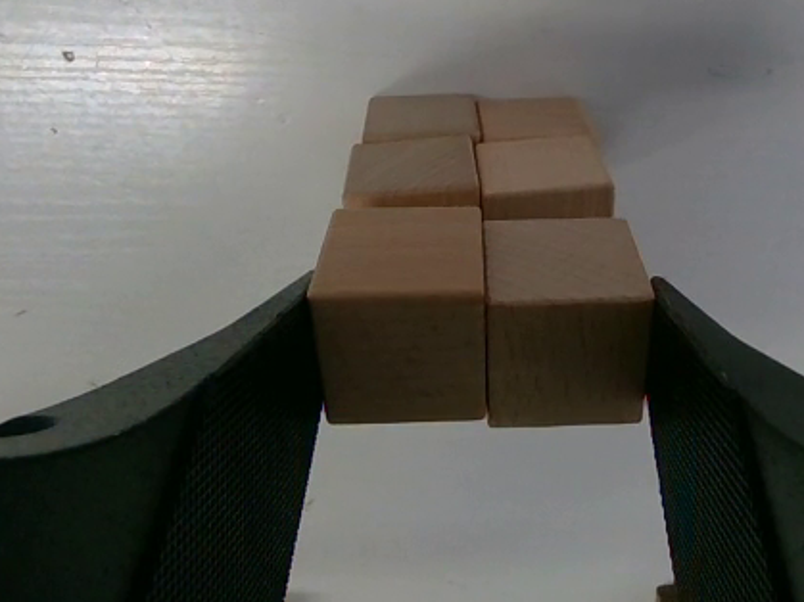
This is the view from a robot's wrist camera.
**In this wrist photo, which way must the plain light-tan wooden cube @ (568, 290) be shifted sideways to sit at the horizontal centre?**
Left

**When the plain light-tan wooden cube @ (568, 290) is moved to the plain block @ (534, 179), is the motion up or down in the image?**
Up

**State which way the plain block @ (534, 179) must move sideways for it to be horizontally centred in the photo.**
Left

